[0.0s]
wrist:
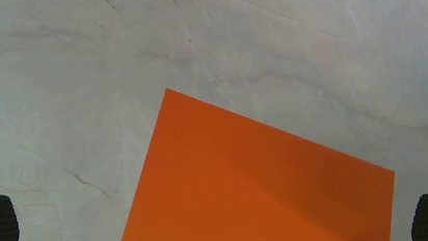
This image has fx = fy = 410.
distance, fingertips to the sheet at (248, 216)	17 centimeters
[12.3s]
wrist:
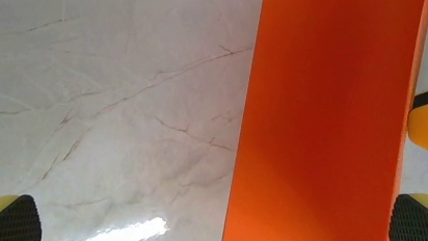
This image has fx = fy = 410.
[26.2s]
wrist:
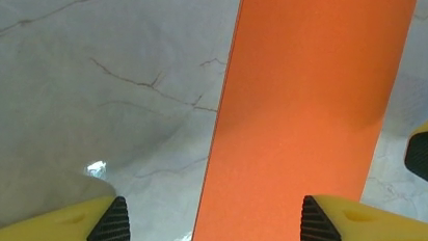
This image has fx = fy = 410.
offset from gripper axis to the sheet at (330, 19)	4 centimeters right, 3 centimeters up
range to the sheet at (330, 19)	13 centimeters
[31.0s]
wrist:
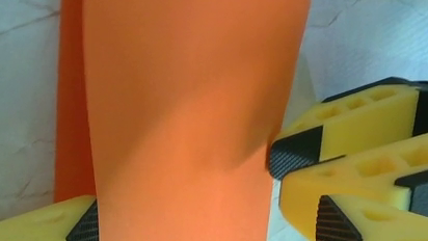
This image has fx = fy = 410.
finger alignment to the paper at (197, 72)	0 centimeters left, 2 centimeters up
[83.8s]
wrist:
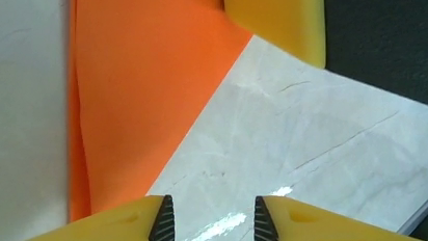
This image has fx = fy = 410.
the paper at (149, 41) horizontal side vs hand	left
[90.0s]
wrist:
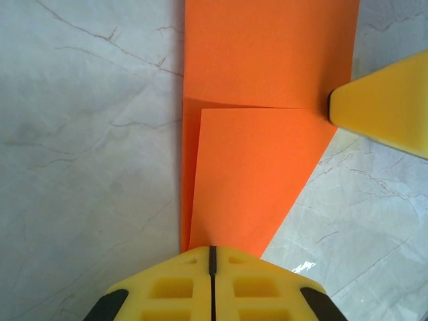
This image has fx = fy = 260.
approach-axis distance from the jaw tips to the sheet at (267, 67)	3 centimeters
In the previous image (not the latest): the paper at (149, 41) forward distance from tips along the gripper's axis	3 centimeters
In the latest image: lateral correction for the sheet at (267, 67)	right
